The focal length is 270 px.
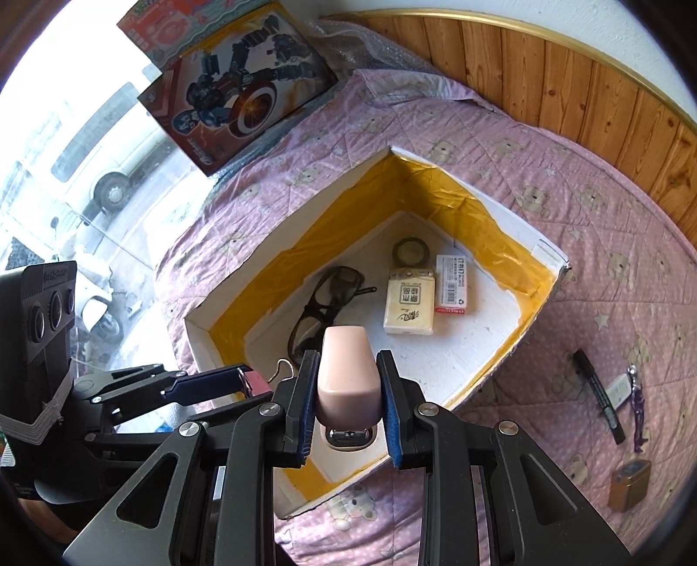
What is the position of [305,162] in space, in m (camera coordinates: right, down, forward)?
(-0.081, -0.254, 0.497)

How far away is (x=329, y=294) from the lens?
348 millimetres

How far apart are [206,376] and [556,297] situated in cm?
37.0

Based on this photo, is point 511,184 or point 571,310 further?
point 511,184

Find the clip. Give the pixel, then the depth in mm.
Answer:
(257, 384), 151 mm

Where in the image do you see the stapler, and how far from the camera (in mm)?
(346, 375), 102 mm

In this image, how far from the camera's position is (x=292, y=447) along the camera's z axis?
2.71 inches

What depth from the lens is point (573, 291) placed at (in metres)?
0.251

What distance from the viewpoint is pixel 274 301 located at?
0.336m

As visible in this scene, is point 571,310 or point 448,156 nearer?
point 571,310

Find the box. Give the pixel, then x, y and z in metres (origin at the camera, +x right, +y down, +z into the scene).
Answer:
[305,222], at (-0.043, -0.072, 0.284)

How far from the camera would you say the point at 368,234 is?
1.183ft

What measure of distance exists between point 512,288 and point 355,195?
0.211 m

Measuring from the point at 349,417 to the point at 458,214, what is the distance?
9.75 inches

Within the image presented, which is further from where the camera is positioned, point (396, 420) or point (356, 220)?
point (356, 220)

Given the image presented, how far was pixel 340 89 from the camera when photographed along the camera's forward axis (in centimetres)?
54.5

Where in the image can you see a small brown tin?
(631, 484)

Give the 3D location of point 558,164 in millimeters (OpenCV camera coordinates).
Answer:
(379, -221, 327)

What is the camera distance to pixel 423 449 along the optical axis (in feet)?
0.214

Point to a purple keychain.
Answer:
[637, 412]

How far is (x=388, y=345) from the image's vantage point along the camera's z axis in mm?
303

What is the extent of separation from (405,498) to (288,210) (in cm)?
46.1

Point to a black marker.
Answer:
(599,394)
